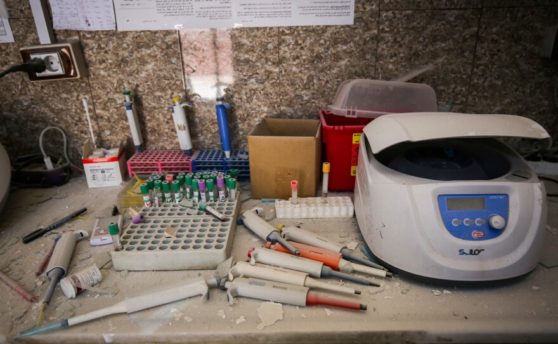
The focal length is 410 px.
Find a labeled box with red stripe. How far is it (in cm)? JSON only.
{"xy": [103, 167], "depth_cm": 95.7}
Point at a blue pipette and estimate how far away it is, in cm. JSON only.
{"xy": [223, 125], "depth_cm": 94.8}
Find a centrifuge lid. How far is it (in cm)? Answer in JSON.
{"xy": [449, 127], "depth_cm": 61.4}
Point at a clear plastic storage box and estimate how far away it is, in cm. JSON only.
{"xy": [381, 98], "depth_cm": 87.3}
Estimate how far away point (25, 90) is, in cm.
98.0
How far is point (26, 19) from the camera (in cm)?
93.0
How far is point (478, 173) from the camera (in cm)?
69.3
